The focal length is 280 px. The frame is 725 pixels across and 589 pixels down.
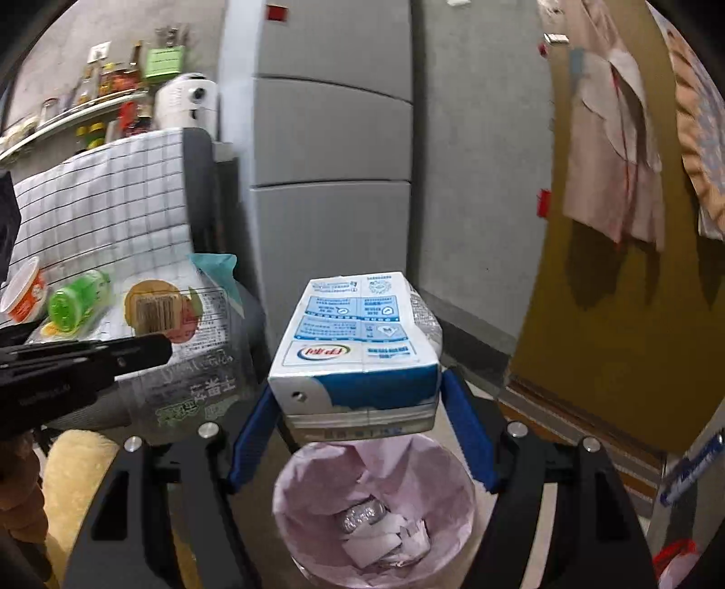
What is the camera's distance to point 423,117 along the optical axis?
76.8 cm

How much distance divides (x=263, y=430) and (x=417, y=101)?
1030 mm

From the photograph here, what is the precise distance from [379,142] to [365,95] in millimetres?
144

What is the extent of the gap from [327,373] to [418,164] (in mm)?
936

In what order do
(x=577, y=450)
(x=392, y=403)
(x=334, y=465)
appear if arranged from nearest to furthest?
1. (x=577, y=450)
2. (x=392, y=403)
3. (x=334, y=465)

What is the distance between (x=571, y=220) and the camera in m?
0.512

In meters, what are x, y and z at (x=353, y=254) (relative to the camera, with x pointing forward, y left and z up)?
(0.774, 0.025, 0.141)

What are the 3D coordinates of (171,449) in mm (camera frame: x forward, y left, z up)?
(61, 58, -44)

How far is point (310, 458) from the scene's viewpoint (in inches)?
13.95

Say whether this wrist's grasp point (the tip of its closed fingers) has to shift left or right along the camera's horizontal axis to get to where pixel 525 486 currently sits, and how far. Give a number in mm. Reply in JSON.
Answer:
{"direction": "right", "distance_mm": 40}

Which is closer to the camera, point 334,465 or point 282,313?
point 334,465

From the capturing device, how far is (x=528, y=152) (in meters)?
0.575

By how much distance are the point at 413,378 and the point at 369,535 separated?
1.599 feet

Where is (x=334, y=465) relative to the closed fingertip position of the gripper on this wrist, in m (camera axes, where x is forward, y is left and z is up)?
(0.246, 0.044, -0.208)

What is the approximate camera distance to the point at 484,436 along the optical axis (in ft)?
0.234

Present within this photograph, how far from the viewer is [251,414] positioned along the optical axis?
0.267 ft

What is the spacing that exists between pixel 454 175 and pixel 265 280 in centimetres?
64.0

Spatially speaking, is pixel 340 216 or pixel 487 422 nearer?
pixel 487 422

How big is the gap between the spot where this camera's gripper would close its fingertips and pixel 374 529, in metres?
0.458

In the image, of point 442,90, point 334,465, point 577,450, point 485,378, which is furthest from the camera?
point 485,378

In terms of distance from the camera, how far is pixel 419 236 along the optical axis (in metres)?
0.951

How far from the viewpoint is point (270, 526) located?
1.440 ft

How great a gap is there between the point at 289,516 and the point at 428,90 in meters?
1.133

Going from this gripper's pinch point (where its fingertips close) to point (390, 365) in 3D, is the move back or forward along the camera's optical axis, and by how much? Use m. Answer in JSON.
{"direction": "back", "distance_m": 0.034}

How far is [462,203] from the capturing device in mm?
789

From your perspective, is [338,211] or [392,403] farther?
[338,211]

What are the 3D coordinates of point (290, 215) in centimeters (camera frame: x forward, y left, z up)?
(60.9, 16.8, 20.8)
